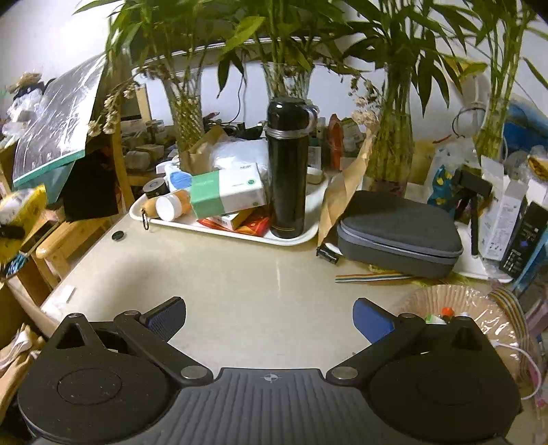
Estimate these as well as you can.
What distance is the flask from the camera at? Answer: 38.9 centimeters
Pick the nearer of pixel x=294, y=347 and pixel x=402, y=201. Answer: pixel x=294, y=347
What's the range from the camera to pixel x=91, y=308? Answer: 35.6 centimeters
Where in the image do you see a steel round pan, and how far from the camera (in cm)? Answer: no steel round pan in this image
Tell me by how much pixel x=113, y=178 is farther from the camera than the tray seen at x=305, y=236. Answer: 27.5 centimeters
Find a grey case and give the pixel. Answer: x=397, y=229
